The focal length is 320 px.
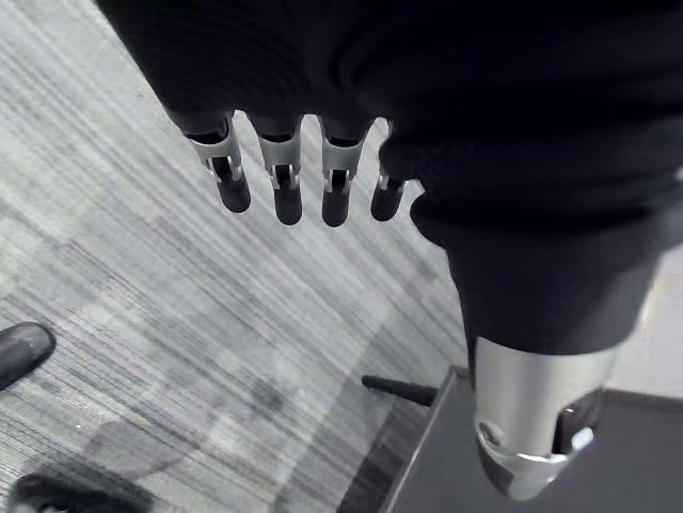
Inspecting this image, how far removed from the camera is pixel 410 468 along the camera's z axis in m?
0.464

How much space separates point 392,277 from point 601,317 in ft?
2.558

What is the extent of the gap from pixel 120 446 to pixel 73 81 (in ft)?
1.938

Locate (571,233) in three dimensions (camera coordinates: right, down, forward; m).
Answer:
(0.033, -0.005, 0.047)

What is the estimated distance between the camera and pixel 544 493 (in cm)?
33.0

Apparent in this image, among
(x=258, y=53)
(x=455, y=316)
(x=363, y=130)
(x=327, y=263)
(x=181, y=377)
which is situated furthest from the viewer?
(x=455, y=316)

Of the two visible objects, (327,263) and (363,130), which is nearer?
(363,130)

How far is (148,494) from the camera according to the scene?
0.522 m

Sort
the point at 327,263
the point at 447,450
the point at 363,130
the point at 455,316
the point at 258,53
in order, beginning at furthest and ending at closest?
the point at 455,316, the point at 327,263, the point at 447,450, the point at 363,130, the point at 258,53

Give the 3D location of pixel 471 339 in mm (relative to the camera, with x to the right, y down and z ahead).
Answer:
(28, 17, 74)

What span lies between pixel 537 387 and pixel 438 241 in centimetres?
3.5

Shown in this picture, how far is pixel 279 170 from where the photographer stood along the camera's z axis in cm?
15.1

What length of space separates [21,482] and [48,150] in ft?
1.606

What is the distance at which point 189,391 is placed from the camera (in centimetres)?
56.6

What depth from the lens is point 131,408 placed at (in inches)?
20.50

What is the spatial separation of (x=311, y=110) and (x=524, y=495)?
11.8cm

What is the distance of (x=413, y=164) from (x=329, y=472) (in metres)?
0.789

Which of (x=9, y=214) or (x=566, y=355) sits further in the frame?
(x=9, y=214)

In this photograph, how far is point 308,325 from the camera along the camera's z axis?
27.45 inches

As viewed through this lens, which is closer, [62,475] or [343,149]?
[343,149]

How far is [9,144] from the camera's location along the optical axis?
47.2 centimetres

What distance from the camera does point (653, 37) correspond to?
0.114 feet

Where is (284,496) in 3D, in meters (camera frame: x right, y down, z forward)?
(-0.128, 0.455, 0.638)
